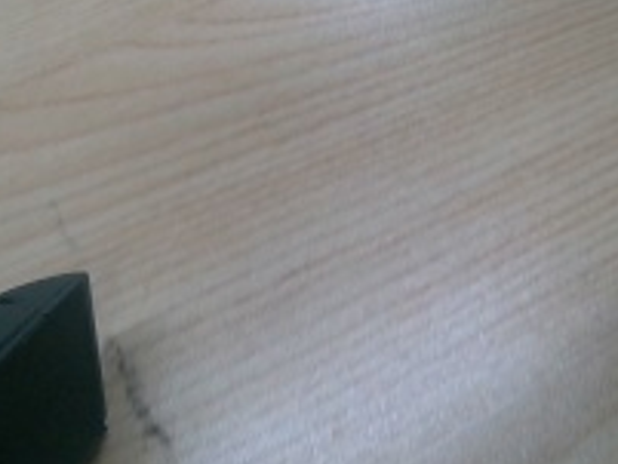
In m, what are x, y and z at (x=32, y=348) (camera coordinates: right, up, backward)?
(-0.029, -0.012, -0.071)

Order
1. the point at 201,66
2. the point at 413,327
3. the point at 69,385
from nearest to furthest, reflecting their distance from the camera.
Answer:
the point at 69,385
the point at 413,327
the point at 201,66

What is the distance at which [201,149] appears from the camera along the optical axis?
0.396ft

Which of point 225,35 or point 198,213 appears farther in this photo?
point 225,35

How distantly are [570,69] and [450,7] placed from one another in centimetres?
2.7

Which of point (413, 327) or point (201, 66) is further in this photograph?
point (201, 66)

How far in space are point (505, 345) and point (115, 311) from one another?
0.06 meters

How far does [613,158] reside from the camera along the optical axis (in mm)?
115

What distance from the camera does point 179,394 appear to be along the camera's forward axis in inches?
3.88

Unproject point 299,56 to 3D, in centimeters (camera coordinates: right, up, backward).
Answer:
(-0.2, 3.4, -13.1)

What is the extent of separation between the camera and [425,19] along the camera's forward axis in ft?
0.44

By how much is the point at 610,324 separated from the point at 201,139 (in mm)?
76

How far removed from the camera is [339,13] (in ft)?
0.45

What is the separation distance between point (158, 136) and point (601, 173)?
79mm

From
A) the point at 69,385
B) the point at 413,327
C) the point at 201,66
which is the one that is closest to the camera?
the point at 69,385

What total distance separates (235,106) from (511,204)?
53 millimetres

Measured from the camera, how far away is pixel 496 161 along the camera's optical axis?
0.381ft

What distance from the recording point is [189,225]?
11.3 centimetres

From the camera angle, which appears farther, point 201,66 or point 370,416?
point 201,66

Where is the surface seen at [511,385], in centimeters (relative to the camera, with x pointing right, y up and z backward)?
(3.0, -2.3, -9.6)

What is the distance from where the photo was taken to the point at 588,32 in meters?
0.13

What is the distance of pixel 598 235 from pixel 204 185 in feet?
0.22

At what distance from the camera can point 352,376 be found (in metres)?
0.10
